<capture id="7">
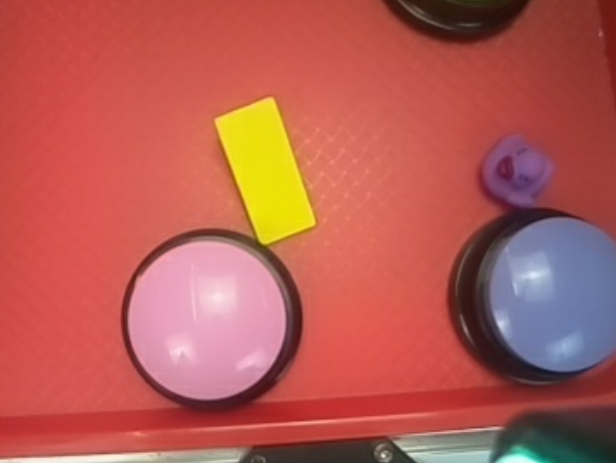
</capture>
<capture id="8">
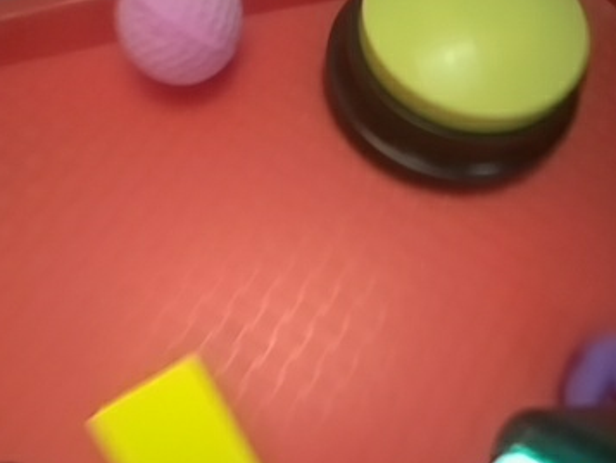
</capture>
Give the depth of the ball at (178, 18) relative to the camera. About 19.2 cm.
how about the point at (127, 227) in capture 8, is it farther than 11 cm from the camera Yes.
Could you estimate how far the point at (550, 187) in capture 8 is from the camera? About 20.4 cm.
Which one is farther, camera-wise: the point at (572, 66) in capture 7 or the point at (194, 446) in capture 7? The point at (572, 66) in capture 7.
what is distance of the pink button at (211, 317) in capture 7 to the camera About 25.2 cm.
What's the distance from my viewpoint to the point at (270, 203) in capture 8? About 19.5 cm.
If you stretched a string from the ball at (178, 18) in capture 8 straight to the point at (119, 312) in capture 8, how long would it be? About 9.8 cm.
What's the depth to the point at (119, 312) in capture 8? About 18.0 cm.
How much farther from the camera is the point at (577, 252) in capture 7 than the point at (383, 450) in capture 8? 9.6 cm.
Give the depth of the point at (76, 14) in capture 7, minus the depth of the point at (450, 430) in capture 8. 13.7 cm.
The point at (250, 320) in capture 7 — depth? About 25.4 cm.
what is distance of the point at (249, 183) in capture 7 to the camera About 28.7 cm.
